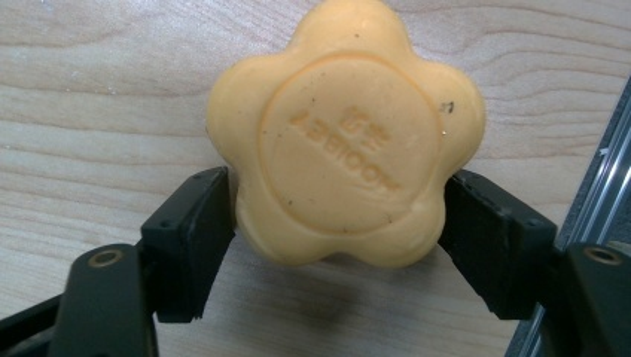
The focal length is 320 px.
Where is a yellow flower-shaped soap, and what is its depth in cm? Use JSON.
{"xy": [347, 119], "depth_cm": 6.2}
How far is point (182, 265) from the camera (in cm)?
6.2
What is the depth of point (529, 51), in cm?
10.1
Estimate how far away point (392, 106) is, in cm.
6.1
